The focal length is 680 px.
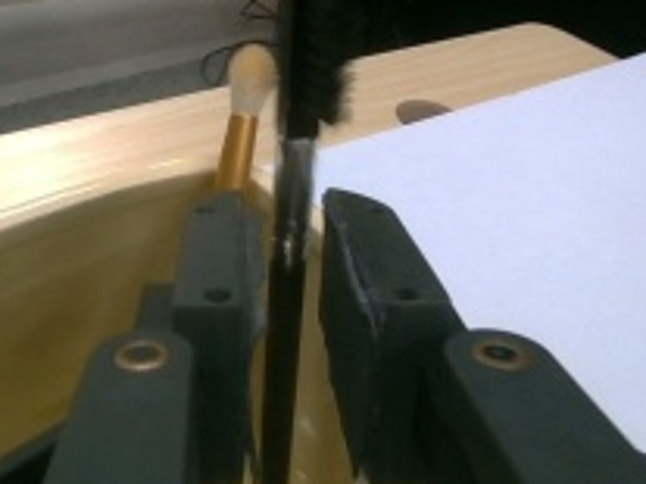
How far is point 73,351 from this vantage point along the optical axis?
13.7 centimetres

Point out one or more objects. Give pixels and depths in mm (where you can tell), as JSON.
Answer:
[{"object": "orange-handled brush", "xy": [238, 120], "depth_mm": 133}, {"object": "black brush", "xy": [316, 20]}]

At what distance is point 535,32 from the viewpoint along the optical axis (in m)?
0.615

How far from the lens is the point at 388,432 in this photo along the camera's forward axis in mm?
83

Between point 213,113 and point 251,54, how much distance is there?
0.272m

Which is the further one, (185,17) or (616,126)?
(185,17)

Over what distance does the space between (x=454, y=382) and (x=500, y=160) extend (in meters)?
0.337

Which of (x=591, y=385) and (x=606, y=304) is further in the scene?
(x=606, y=304)

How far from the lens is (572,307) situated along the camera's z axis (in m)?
0.311

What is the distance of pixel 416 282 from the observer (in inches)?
3.29

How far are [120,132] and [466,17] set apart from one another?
116.2 centimetres

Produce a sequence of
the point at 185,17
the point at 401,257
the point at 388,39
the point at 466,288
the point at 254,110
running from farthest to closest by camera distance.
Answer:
1. the point at 185,17
2. the point at 388,39
3. the point at 466,288
4. the point at 254,110
5. the point at 401,257

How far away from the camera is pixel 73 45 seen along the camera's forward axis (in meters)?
1.531

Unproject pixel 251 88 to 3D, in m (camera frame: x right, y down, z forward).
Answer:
(-0.014, -0.030, 0.131)

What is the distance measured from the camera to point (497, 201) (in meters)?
0.361

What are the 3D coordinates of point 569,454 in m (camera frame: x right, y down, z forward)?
(0.020, 0.018, 0.061)

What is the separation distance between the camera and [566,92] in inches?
19.02
